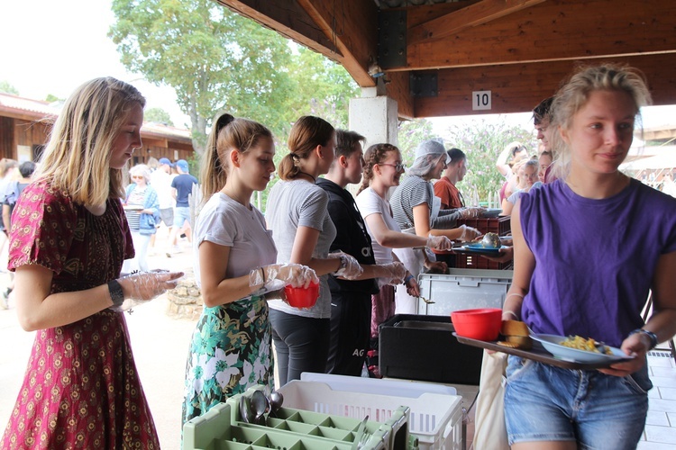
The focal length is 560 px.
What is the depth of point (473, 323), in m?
1.414
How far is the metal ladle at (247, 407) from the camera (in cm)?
128.2
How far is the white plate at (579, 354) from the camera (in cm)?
128.7
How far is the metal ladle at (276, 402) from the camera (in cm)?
136.1
